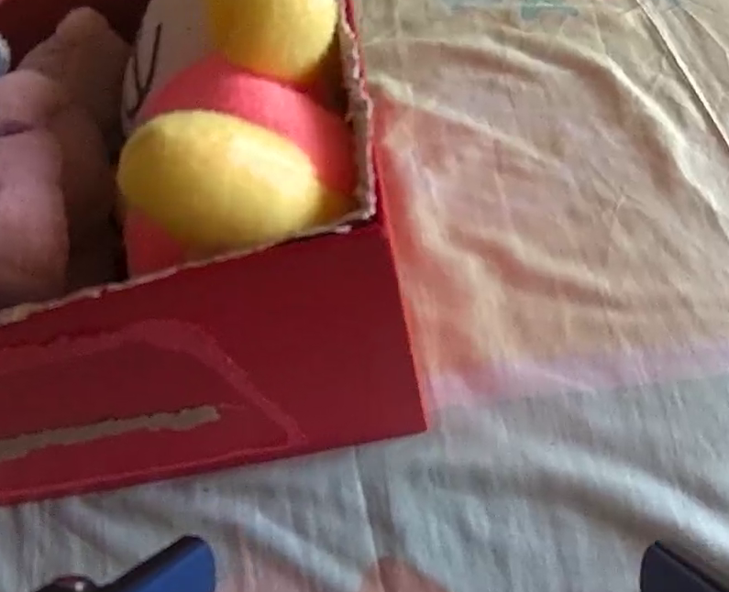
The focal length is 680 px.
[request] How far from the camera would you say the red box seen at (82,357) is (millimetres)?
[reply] 175mm
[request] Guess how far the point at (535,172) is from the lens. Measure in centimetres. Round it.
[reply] 32cm
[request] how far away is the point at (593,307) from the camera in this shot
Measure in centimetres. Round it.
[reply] 28cm
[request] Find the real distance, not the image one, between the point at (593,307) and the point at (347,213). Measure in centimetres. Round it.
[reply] 15cm
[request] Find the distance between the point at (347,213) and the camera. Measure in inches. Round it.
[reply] 6in
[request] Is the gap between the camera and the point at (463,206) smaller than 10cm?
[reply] no
